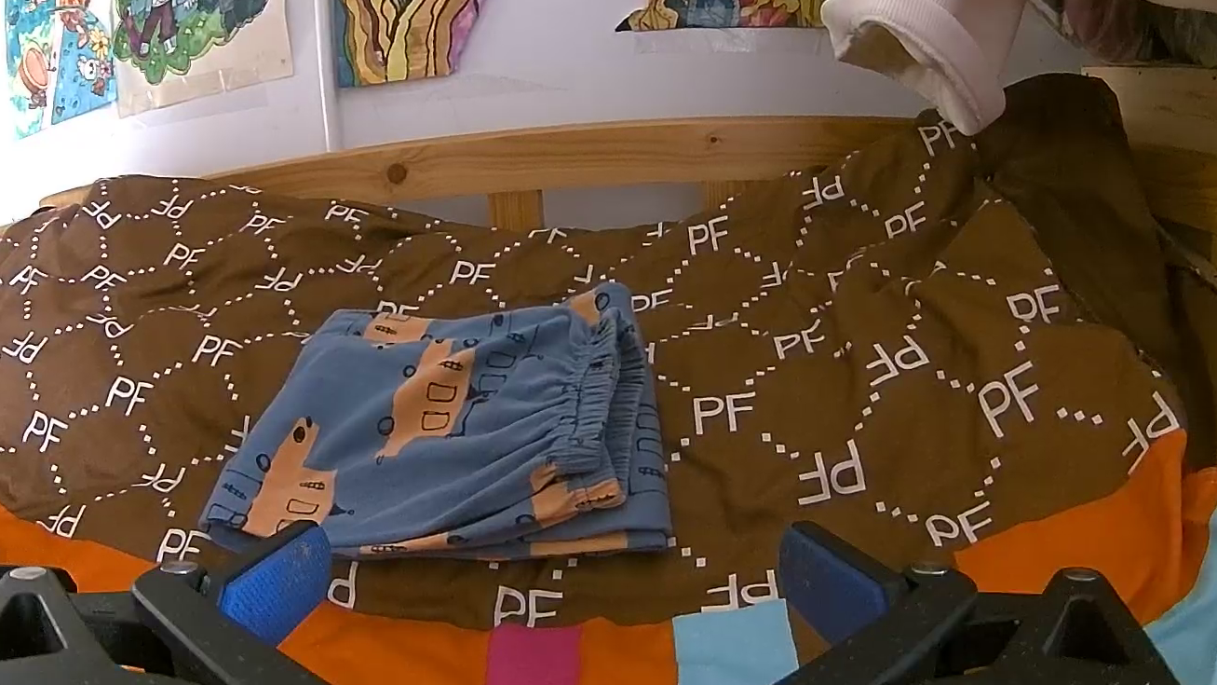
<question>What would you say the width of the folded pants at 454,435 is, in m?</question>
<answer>0.217 meters</answer>
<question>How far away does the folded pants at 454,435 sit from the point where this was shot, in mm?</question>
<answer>350 millimeters</answer>
